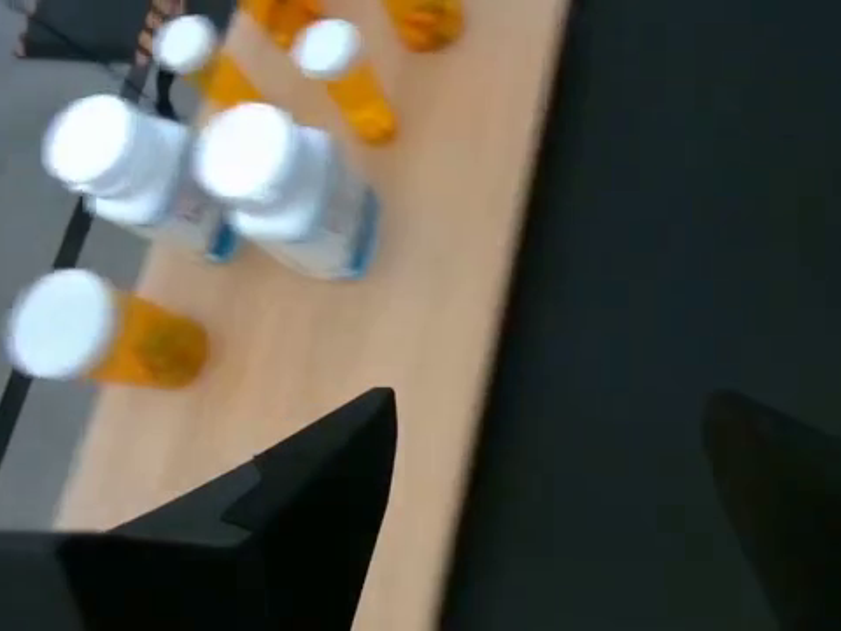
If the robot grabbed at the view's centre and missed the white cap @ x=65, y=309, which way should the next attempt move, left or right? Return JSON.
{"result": "left"}
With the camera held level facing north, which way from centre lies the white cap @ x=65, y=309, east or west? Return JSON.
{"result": "west"}
